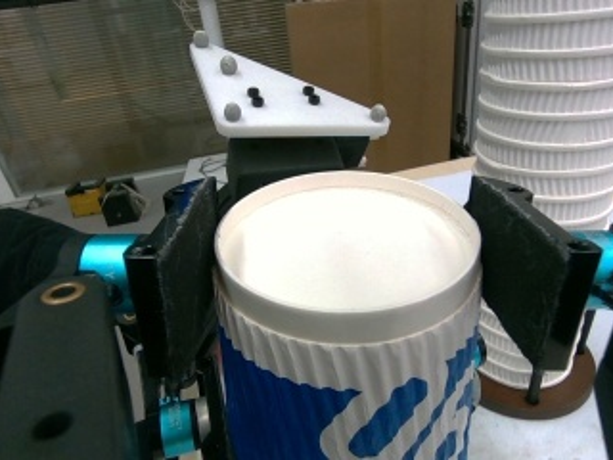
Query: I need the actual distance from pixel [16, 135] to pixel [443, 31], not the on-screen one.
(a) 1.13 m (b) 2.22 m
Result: (b)
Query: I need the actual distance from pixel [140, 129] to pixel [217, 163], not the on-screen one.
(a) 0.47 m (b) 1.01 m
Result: (a)
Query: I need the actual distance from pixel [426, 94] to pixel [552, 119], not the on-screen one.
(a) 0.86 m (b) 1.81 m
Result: (b)
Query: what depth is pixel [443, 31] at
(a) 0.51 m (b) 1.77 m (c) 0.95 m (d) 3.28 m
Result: (b)
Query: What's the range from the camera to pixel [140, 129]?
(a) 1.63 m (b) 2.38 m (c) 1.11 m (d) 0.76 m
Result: (b)
